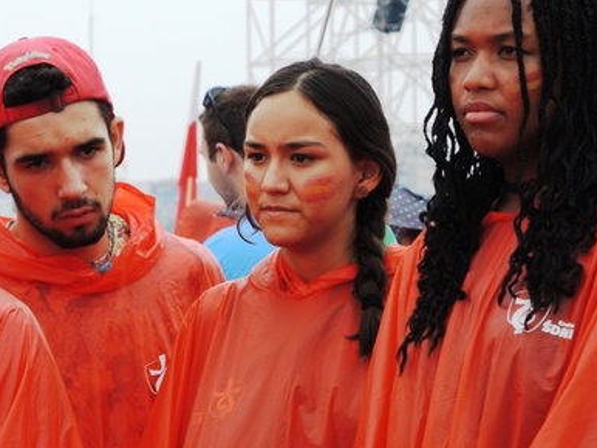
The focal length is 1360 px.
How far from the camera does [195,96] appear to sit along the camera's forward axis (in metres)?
13.4

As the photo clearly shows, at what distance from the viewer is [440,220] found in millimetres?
2708

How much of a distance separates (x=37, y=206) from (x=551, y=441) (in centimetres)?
153

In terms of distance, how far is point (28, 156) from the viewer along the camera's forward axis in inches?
129

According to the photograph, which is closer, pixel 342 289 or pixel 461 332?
pixel 461 332

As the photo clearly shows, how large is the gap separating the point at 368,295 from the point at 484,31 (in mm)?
729

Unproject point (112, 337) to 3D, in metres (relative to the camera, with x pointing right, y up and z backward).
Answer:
(-0.46, -0.28, -3.34)

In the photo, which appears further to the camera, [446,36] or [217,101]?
[217,101]

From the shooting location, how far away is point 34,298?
335 cm

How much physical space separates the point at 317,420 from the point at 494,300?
0.60 metres

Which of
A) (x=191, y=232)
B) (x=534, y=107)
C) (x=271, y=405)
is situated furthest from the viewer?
(x=191, y=232)

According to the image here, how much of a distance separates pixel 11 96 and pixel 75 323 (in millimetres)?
575

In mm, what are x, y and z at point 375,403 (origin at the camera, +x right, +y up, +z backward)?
(150, -353, -2670)

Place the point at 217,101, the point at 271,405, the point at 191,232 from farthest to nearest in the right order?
the point at 191,232 > the point at 217,101 > the point at 271,405

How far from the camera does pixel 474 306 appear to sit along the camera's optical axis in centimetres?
253

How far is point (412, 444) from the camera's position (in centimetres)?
255

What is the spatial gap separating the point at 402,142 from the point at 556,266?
16.3 metres

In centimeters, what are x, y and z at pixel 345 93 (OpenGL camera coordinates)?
(11, 29, -310)

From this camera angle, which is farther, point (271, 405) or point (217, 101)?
point (217, 101)

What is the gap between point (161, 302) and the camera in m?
3.44

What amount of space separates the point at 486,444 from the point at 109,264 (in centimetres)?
135

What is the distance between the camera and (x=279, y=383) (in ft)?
9.70

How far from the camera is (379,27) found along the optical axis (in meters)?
19.1
